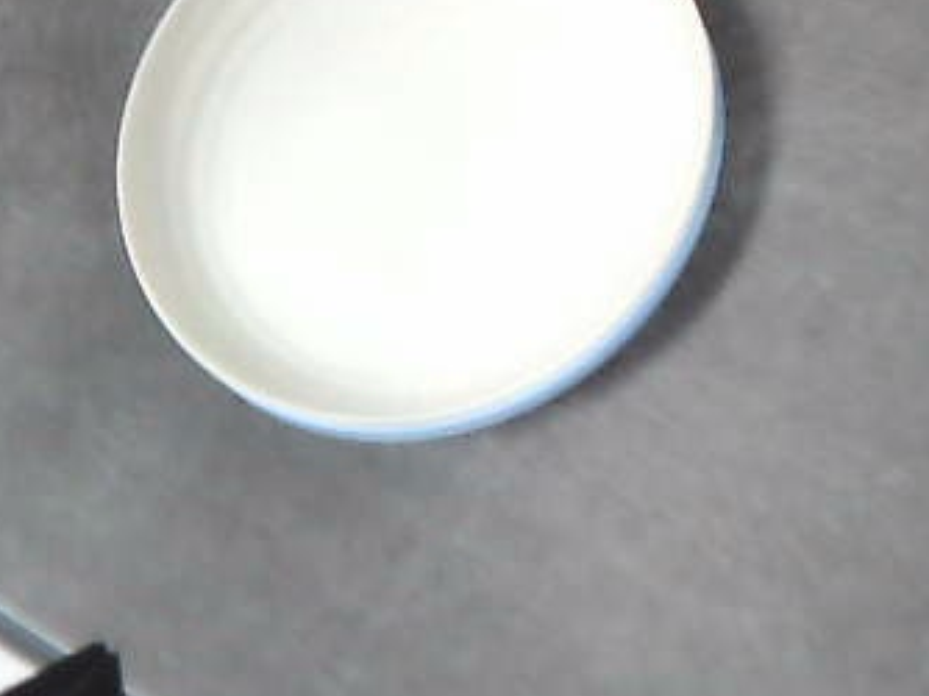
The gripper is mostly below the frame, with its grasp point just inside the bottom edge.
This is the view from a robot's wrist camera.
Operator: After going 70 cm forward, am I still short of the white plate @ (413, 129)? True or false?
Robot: False
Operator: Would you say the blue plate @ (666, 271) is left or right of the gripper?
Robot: Right
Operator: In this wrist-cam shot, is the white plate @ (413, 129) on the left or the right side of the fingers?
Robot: Left
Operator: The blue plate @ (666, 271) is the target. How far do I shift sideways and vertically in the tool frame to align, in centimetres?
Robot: 2.5 cm right, then 3.4 cm down
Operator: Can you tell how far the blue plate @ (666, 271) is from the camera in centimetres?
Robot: 37.8 cm
